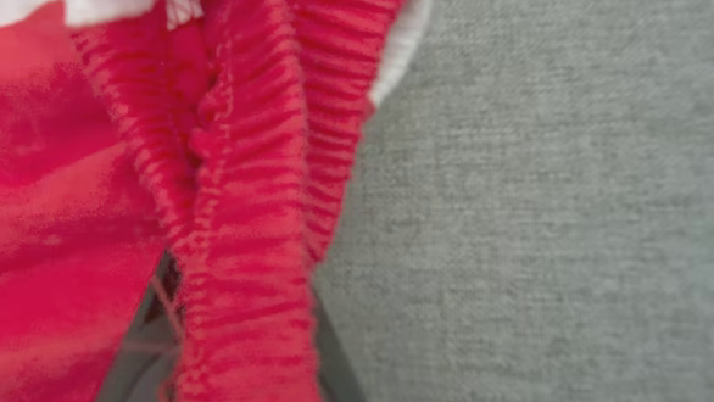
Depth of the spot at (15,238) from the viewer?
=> The camera sees the spot at (15,238) at a depth of 0.099 metres.
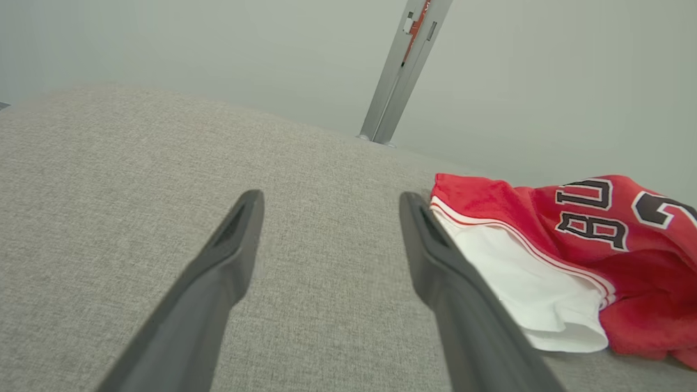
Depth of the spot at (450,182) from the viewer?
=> The camera sees the spot at (450,182) at a depth of 0.344 metres.
